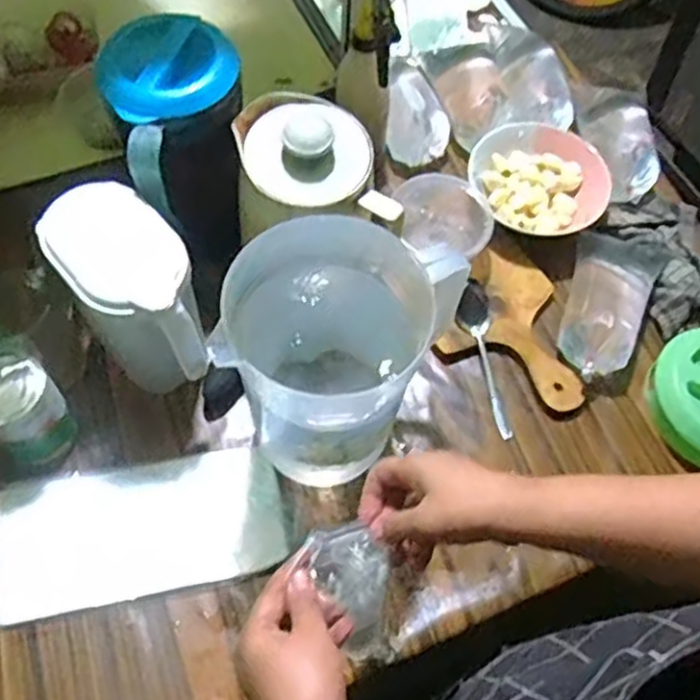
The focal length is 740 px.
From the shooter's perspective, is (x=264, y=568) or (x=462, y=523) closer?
(x=462, y=523)

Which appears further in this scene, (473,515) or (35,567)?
(35,567)

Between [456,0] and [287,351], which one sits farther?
[456,0]

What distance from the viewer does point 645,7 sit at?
2.082 meters

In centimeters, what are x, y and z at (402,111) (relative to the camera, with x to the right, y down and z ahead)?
(6.3, -28.7, 89.3)

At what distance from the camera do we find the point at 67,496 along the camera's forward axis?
0.709 meters

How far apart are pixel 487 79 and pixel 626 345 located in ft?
1.297

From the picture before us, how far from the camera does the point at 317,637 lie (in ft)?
1.466

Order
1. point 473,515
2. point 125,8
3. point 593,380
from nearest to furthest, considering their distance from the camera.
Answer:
point 473,515
point 593,380
point 125,8

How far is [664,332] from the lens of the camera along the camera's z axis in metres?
0.824

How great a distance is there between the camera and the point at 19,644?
643mm

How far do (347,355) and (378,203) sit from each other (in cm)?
14.1

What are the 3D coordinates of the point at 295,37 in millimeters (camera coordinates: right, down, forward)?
(-70, -399, 951)

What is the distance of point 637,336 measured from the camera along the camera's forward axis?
79.8 centimetres

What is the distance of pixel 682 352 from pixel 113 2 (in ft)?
2.646

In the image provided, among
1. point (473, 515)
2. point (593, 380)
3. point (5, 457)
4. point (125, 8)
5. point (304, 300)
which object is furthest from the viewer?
point (125, 8)

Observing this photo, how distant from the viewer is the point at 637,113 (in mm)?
909

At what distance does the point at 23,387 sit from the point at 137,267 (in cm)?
15.6

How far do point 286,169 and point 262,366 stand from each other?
0.574ft

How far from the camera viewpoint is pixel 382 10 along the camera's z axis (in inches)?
28.47

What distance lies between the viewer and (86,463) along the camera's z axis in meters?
0.724

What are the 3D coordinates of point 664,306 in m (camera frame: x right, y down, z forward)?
(0.349, -0.049, 0.823)

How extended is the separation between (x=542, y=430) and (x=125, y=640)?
1.467 feet
